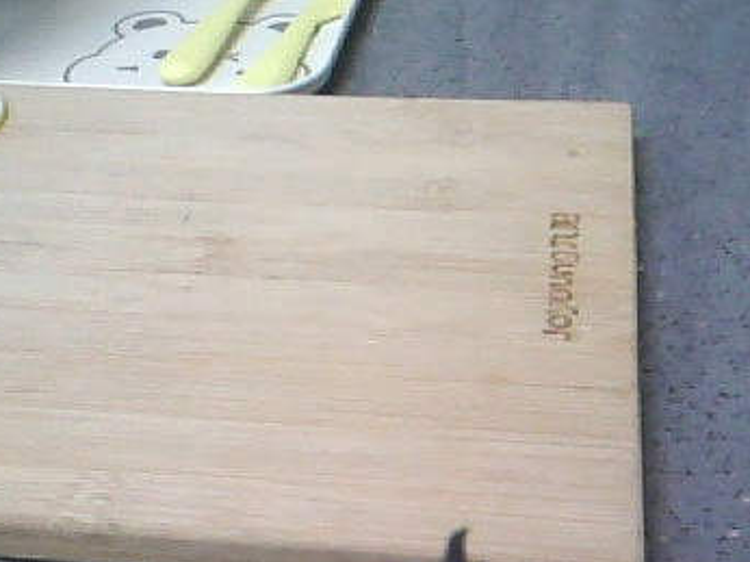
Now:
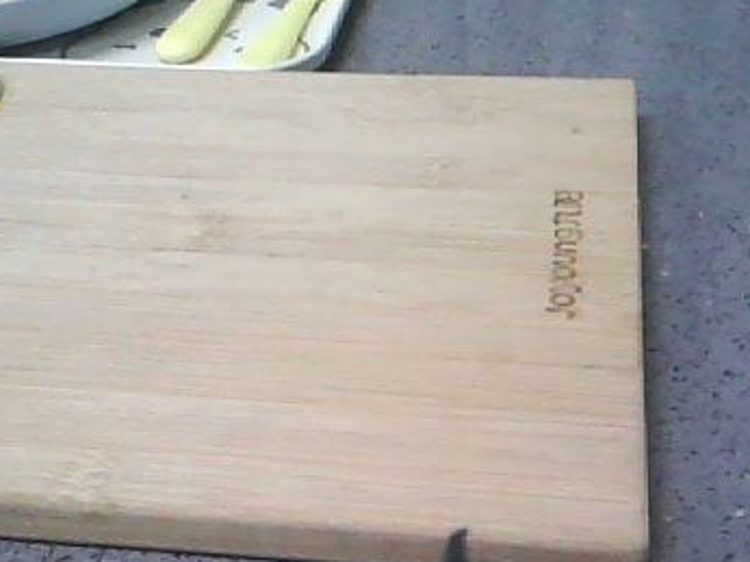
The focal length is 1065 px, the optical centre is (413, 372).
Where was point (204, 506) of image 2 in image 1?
[205, 527]
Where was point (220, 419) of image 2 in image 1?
[220, 440]
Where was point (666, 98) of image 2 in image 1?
[662, 121]
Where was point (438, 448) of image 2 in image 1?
[437, 469]
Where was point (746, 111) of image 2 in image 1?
[741, 134]
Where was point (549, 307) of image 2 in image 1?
[546, 328]
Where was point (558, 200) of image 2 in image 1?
[555, 223]
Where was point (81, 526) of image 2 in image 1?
[83, 547]
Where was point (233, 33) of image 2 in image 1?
[234, 56]
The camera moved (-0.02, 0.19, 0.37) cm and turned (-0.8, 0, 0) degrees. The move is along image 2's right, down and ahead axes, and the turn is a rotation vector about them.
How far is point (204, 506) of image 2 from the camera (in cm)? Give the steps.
Same point in image 1: (205, 527)
Lens distortion: small
Without the rotation = (205, 527) rotated by (0.8, 0, 0) degrees = (205, 512)
Parallax in y = 512 - 506 = 6 px, too small to triangulate
Estimated depth ≈ 27.1 cm
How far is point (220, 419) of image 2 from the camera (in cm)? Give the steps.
Same point in image 1: (220, 440)
Lens distortion: small
Without the rotation = (220, 440) rotated by (0.8, 0, 0) degrees = (220, 425)
Parallax in y = 425 - 419 = 6 px, too small to triangulate
Estimated depth ≈ 29.3 cm
